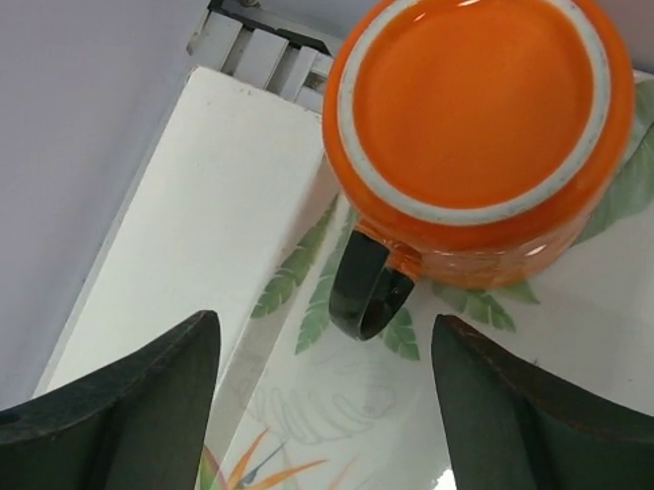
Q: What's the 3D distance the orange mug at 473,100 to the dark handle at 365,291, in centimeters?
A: 6.2 centimeters
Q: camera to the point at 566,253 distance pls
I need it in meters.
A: 0.206 meters
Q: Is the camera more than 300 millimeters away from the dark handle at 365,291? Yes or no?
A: No
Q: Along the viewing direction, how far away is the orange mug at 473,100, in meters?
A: 0.144 meters
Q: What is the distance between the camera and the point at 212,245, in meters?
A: 0.254 meters
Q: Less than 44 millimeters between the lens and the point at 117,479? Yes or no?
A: No
